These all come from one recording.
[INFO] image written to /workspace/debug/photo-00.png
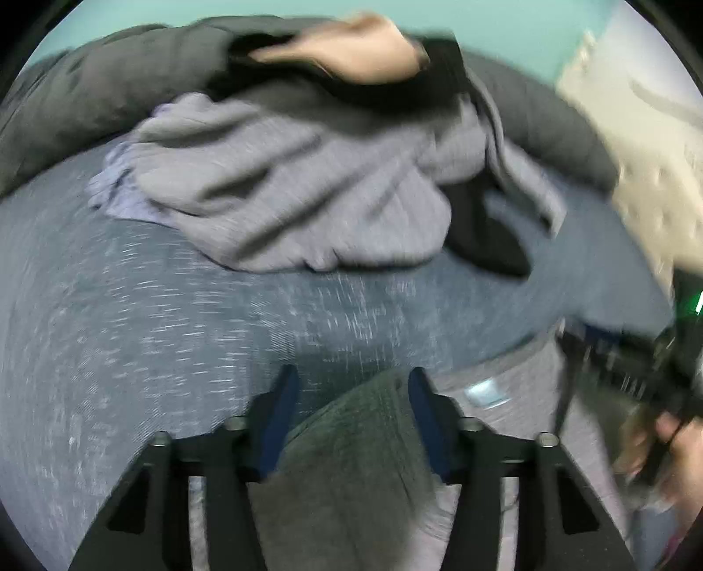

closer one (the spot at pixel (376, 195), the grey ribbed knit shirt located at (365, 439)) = the grey ribbed knit shirt located at (365, 439)
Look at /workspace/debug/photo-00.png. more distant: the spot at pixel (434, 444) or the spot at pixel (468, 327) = the spot at pixel (468, 327)
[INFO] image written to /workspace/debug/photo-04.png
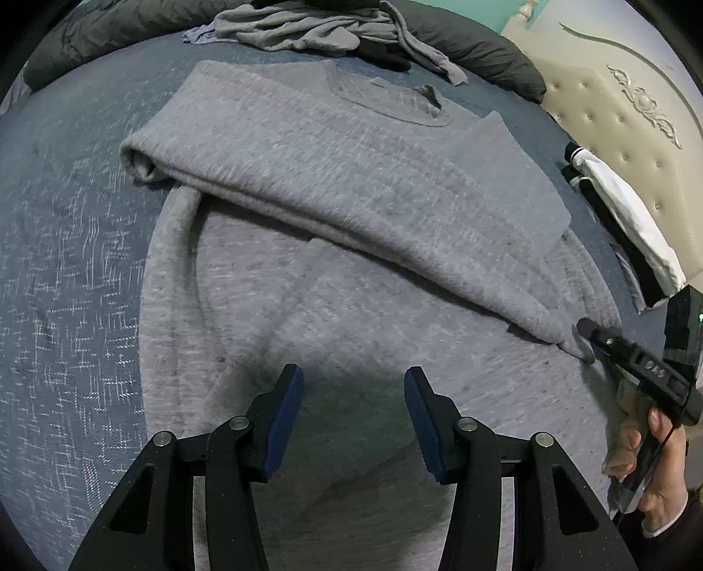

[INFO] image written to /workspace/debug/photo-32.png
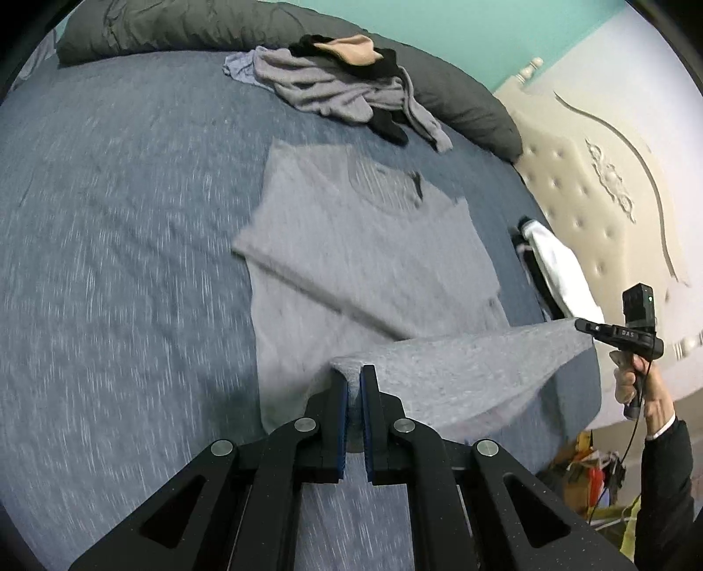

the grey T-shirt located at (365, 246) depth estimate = 15 in
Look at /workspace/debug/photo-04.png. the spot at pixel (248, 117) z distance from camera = 6 in
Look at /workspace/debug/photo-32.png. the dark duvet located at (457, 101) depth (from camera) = 28 in
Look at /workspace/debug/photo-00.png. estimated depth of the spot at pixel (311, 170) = 7 in
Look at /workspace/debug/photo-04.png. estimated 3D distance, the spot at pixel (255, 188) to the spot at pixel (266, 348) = 3 in
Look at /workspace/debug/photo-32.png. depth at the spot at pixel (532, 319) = 22 in
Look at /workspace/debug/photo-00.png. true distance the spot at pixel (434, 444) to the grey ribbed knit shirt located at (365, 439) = 3 in
